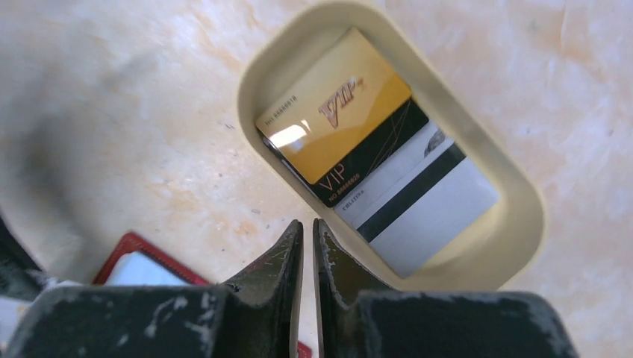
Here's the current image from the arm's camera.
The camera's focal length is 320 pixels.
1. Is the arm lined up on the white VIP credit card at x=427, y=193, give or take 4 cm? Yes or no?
No.
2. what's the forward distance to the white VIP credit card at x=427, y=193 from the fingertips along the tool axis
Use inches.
The white VIP credit card at x=427, y=193 lies ahead of the gripper tips, along the gripper axis, by 2.1 in.
